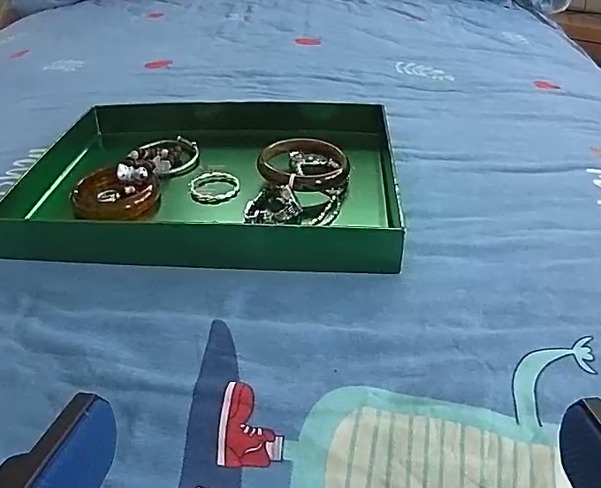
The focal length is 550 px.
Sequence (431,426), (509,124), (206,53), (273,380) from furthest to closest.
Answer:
(206,53) → (509,124) → (273,380) → (431,426)

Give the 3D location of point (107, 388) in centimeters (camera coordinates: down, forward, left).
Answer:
(7.8, 27.7, 10.6)

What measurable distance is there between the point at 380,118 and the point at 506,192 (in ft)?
0.464

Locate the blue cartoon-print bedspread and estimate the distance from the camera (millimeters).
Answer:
(503, 135), 543 millimeters

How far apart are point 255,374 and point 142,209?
0.605ft

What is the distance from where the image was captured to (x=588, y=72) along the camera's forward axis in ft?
2.626

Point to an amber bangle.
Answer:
[116,194]

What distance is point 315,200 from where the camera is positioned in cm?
42.8

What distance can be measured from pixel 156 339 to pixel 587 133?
515 mm

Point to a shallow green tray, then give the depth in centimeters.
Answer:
(193, 250), 35.1 centimeters

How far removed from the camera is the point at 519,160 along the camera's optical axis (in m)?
0.492

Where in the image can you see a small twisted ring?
(211, 186)

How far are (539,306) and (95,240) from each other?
296 mm

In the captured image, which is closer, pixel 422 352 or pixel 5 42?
pixel 422 352

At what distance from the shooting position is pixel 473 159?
0.489 meters

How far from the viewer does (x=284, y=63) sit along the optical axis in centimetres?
75.2

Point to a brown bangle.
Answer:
(304, 162)

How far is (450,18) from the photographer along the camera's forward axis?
1.094 meters

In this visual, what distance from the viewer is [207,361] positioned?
29.3 cm

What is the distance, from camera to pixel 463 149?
511 millimetres

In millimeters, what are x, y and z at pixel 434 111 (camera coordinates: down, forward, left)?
(-152, 601, -153)

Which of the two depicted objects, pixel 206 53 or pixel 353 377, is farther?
pixel 206 53
